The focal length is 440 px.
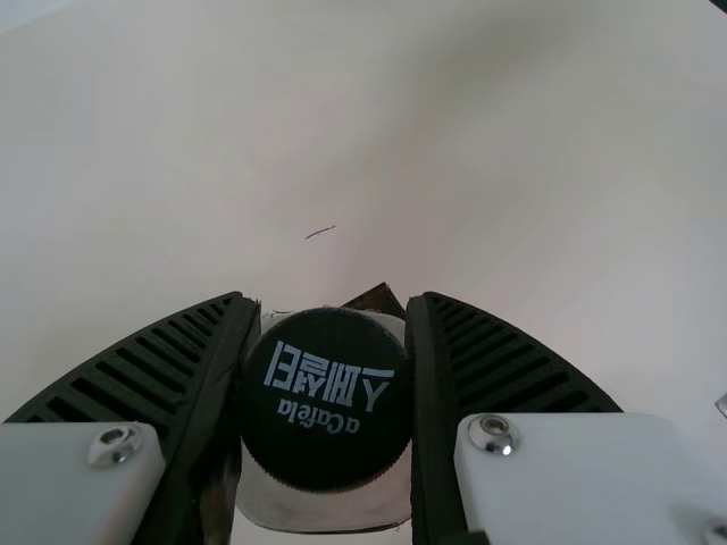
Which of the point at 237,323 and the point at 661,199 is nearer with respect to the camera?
the point at 237,323

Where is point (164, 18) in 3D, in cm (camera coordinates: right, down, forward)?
(-18.0, -22.3, 39.6)

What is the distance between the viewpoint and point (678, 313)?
303mm

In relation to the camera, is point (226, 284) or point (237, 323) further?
point (226, 284)

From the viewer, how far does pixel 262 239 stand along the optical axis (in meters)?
0.324

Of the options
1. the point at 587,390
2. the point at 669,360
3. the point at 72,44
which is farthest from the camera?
the point at 72,44

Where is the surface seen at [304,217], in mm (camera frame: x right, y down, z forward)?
(-43, -36, 330)

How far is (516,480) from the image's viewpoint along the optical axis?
0.198 ft

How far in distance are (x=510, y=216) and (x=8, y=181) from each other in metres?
0.387

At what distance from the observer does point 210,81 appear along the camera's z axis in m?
0.372

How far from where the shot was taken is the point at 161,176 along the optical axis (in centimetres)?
34.2

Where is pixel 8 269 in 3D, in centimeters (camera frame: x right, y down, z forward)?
(-25.6, 0.3, 31.6)

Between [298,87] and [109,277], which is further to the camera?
[298,87]

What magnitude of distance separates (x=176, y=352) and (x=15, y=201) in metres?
0.337

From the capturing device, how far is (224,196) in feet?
1.101

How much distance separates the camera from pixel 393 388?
0.317 ft

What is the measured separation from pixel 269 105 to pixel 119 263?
170 mm

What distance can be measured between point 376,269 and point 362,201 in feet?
0.180

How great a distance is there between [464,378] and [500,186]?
277 mm

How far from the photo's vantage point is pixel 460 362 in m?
0.092

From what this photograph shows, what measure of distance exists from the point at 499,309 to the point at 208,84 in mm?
297

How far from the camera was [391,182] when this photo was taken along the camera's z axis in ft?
1.113

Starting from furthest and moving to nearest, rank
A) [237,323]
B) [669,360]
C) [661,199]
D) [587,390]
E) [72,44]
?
1. [72,44]
2. [661,199]
3. [669,360]
4. [237,323]
5. [587,390]
